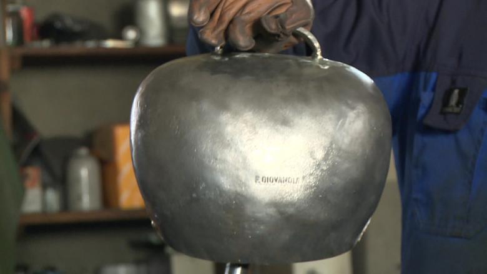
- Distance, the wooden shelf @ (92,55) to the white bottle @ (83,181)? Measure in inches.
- approx. 14.0 inches
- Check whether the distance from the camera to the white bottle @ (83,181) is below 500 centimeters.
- yes
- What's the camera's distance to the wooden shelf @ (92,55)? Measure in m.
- approx. 3.525 meters
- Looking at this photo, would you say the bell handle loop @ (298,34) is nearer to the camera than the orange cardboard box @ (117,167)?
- yes
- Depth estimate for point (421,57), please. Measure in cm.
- approx. 214.1 centimeters
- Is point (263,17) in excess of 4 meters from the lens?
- no
